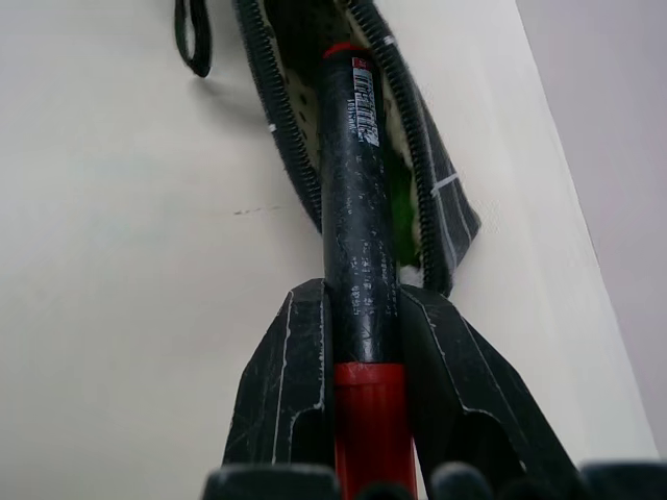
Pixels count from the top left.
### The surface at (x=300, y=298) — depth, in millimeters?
around 87 mm

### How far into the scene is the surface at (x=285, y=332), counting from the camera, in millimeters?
around 74 mm

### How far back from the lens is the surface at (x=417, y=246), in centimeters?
around 12.2 cm

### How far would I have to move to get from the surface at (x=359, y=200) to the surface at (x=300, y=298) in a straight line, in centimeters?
around 3.1 cm

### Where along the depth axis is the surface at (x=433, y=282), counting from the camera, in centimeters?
around 11.8 cm

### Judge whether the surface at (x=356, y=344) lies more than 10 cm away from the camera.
no

